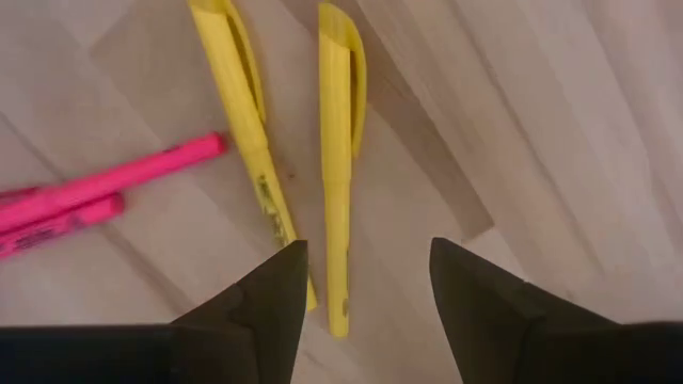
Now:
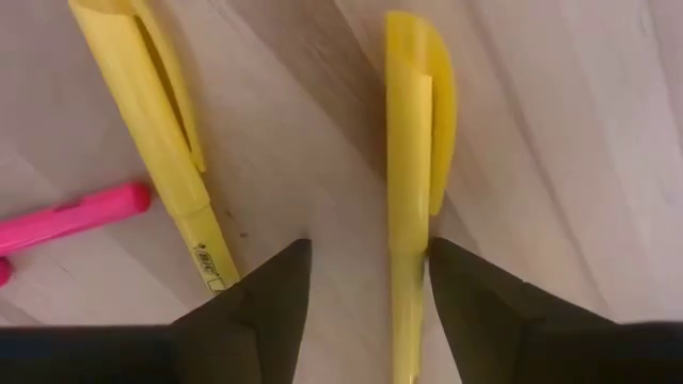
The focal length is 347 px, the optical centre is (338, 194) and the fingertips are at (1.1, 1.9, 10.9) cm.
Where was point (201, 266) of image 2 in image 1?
[260, 192]
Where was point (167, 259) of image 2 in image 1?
[234, 194]
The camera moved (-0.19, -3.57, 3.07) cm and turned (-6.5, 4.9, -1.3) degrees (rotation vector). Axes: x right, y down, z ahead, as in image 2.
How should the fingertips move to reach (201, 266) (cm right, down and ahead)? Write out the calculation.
In image 1: (260, 192)
Lens distortion: small
Without the rotation = (260, 192) rotated by (6.5, -4.9, 1.3) degrees = (228, 150)
Parallax in y = 150 - 266 = -116 px
Pixels from centre = 150 - 194 = -44 px
Depth = (focal length * move down - pixels from centre * move ahead) / parallax = (347 * (-3.57) - (-44) * 3.07) / (-116) = (-1238.79 - (-135.08)) / (-116) = -1103.71 / (-116) = 9.5 cm
Right of the camera = (x - centre x) * depth / focal length = (201 - 338) * 9.5 / 347 = -3.8 cm
Down from the camera = (y - centre y) * depth / focal length = (266 - 194) * 9.5 / 347 = 2.0 cm
Offset = (right, down, depth) - fingertips = (-3.8, 2.0, 9.5) - (1.1, 1.9, 10.9) = (-4.9, 0.1, -1.4) cm
Would closing now pinch that exact spot? maybe
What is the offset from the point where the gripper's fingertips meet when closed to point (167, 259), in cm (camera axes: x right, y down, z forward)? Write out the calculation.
In image 1: (234, 194)
Lens distortion: small
Without the rotation = (234, 194) rotated by (6.5, -4.9, 1.3) degrees = (200, 151)
Parallax in y = 151 - 259 = -108 px
Pixels from centre = 151 - 194 = -43 px
Depth = (focal length * move down - pixels from centre * move ahead) / parallax = (347 * (-3.57) - (-43) * 3.07) / (-108) = (-1238.79 - (-132.01)) / (-108) = -1106.78 / (-108) = 10.2 cm
Right of the camera = (x - centre x) * depth / focal length = (167 - 338) * 10.2 / 347 = -5.0 cm
Down from the camera = (y - centre y) * depth / focal length = (259 - 194) * 10.2 / 347 = 1.9 cm
Offset = (right, down, depth) - fingertips = (-5.0, 1.9, 10.2) - (1.1, 1.9, 10.9) = (-6.1, 0.0, -0.7) cm
Would closing now pinch that exact spot? no
